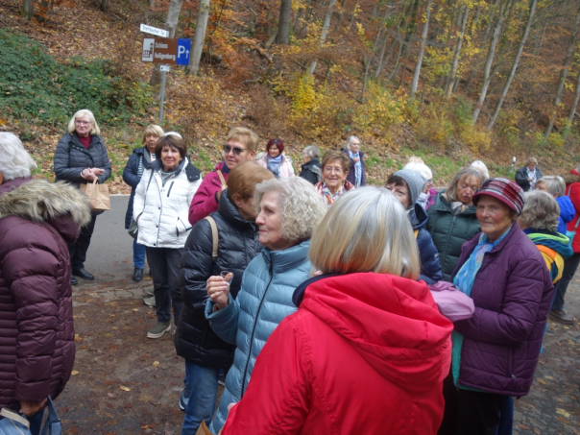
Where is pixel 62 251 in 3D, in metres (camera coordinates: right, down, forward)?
(-1.29, 0.19, 2.60)

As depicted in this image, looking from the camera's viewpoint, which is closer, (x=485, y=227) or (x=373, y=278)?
(x=373, y=278)

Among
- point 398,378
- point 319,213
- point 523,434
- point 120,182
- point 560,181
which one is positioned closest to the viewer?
point 398,378

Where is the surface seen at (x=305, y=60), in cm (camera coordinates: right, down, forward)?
(71, -701, 2039)

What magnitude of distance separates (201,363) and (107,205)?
3874mm

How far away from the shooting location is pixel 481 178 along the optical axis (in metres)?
4.29

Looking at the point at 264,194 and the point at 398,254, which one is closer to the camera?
the point at 398,254

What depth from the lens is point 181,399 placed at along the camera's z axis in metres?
3.88

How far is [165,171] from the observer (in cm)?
501

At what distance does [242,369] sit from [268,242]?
0.69m

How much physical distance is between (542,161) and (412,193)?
109 feet

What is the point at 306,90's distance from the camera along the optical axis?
64.3 feet

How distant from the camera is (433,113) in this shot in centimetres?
2654

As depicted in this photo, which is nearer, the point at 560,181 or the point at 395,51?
the point at 560,181

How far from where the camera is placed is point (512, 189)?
2.96 m

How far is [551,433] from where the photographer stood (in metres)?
4.23

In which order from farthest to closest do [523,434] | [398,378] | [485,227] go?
1. [523,434]
2. [485,227]
3. [398,378]

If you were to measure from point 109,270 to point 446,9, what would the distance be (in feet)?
98.8

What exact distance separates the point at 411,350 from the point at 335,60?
2069cm

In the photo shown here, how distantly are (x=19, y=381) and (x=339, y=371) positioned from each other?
1.92m

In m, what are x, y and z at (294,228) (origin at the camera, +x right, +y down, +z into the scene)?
(0.02, 0.06, 2.39)

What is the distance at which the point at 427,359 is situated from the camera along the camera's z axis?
141 centimetres

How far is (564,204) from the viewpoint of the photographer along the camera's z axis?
246 inches
